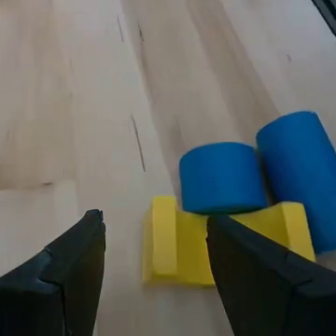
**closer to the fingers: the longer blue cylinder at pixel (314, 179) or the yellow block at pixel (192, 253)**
the yellow block

